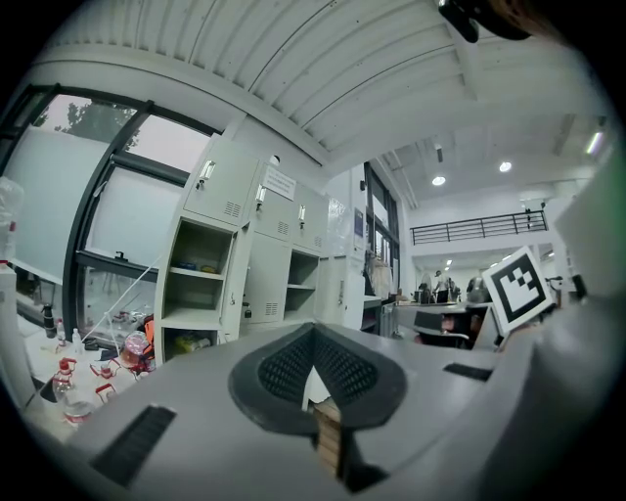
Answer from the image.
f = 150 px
point (359,236) depth (from camera) (meters) = 2.37
point (217,327) depth (from camera) (meters) = 0.54
point (335,204) depth (from camera) (meters) = 1.33
point (357,272) depth (from camera) (meters) = 2.25
point (379,207) depth (from camera) (meters) = 4.16
point (354,201) depth (from camera) (meters) = 2.39
distance camera to point (394,224) (meters) = 5.17
true distance point (359,236) to point (394,224) (meters) = 3.75
